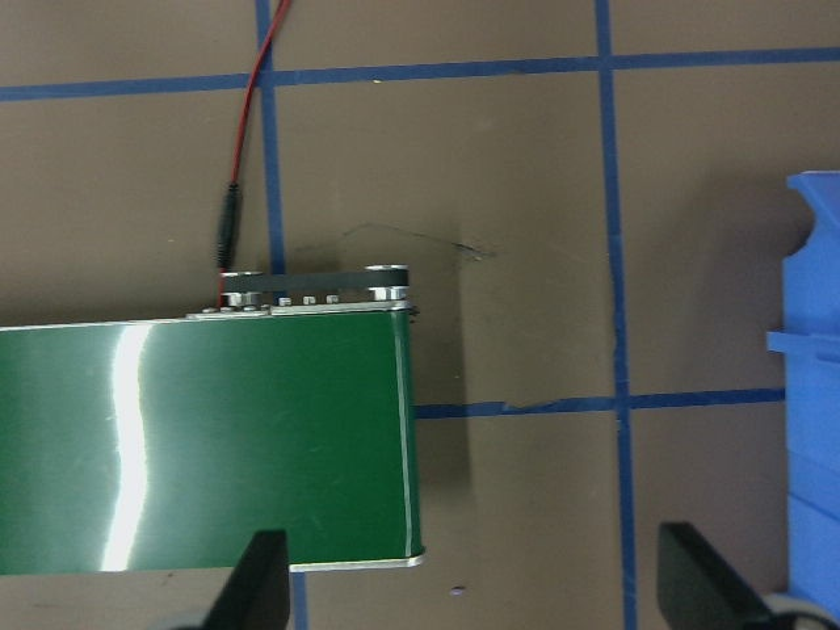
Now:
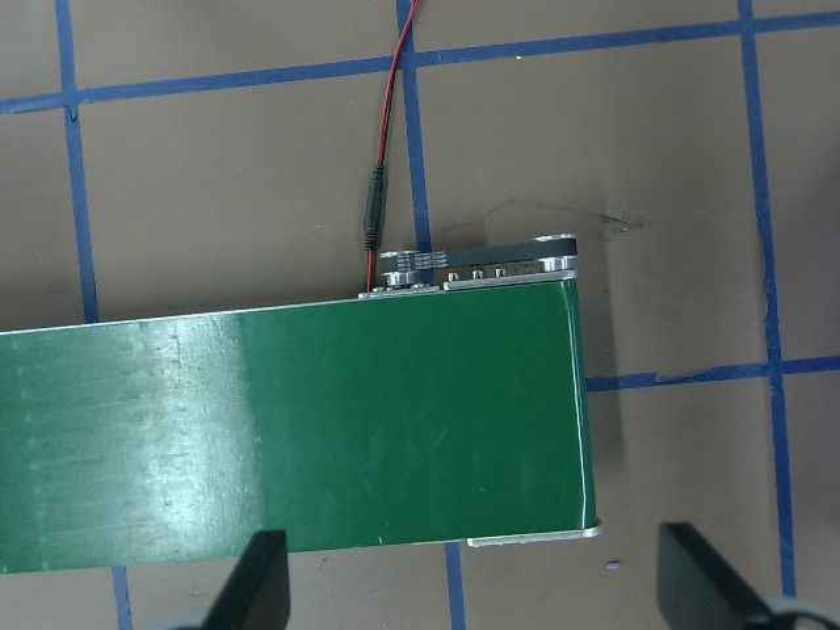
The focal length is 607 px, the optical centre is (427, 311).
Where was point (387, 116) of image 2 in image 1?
[243, 133]
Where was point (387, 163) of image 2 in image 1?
[242, 181]
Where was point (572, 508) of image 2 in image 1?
[396, 537]
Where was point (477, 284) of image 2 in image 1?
[304, 310]
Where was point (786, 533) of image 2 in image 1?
[629, 565]
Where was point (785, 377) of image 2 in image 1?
[632, 411]
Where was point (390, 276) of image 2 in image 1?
[230, 296]
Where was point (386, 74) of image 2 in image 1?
[243, 91]
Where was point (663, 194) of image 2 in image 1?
[517, 225]
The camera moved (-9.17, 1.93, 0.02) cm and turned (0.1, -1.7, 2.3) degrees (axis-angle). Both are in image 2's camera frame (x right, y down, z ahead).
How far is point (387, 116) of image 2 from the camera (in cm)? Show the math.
Same point in image 1: (243, 133)
Lens distortion: small
Without the rotation = (243, 133) rotated by (-0.1, 1.7, -2.3) degrees = (256, 143)
Shift in x = 256 − 387 = -131 px
Pixels from centre = 256 − 427 = -171 px
Depth = (focal length × move right − pixels from centre × move ahead) / shift = (607 × (-9.17) − (-171) × 0.02) / (-131) = (-5566.19 − (-3.42)) / (-131) = -5562.77 / (-131) = 42.5 cm
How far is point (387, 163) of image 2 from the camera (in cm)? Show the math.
Same point in image 1: (242, 181)
Lens distortion: small
Without the rotation = (242, 181) rotated by (-0.1, 1.7, -2.3) degrees = (257, 190)
Shift in x = 257 − 387 = -130 px
Pixels from centre = 257 − 427 = -170 px
Depth = (focal length × move right − pixels from centre × move ahead) / shift = (607 × (-9.17) − (-170) × 0.02) / (-130) = (-5566.19 − (-3.4)) / (-130) = -5562.79 / (-130) = 42.8 cm
